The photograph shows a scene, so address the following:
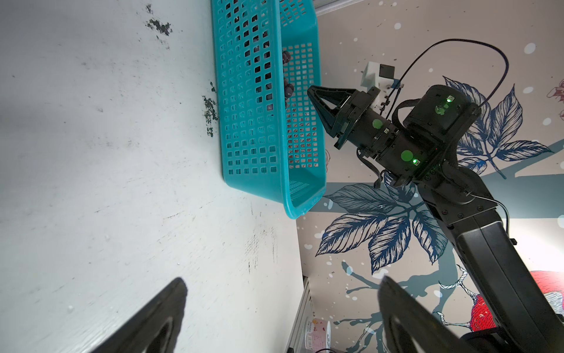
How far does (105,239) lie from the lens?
0.145 meters

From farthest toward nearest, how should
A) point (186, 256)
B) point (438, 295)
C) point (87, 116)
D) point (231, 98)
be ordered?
point (438, 295) → point (231, 98) → point (186, 256) → point (87, 116)

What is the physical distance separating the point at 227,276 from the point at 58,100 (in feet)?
0.785

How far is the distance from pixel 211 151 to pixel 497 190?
563 millimetres

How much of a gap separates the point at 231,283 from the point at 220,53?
290 millimetres

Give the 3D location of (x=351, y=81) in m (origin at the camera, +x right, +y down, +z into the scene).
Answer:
(0.174, -0.209, 0.486)

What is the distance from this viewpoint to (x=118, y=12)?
6.29 inches

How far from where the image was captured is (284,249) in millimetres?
473

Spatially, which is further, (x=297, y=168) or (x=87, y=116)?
(x=297, y=168)

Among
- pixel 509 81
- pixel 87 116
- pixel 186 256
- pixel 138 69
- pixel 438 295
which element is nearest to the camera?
pixel 87 116

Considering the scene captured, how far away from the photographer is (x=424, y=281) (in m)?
0.509

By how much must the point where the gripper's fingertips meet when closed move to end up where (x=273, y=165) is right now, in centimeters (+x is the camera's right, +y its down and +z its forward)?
(-0.8, -5.8, 12.1)

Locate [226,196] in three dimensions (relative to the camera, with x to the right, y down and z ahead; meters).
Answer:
(-0.077, 0.032, 0.279)

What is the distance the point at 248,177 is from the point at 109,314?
159mm

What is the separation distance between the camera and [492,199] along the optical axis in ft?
0.799

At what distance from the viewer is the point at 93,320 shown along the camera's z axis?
136mm

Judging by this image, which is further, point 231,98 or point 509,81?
point 509,81

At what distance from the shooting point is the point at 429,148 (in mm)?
275

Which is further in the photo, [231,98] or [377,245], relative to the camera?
[377,245]

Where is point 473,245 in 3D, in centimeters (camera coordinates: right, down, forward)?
(24.3, 8.6, 24.9)

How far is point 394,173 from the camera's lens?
0.994ft

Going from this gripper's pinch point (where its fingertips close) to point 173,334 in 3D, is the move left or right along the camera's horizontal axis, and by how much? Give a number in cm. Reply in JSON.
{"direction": "left", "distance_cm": 4.6}

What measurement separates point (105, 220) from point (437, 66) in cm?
58.8

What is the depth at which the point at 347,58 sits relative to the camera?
0.483 metres

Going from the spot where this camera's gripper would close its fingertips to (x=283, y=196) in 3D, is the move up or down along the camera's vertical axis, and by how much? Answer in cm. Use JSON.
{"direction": "up", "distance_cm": 2.8}

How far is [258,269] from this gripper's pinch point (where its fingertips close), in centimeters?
28.3

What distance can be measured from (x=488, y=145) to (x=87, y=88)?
61.9cm
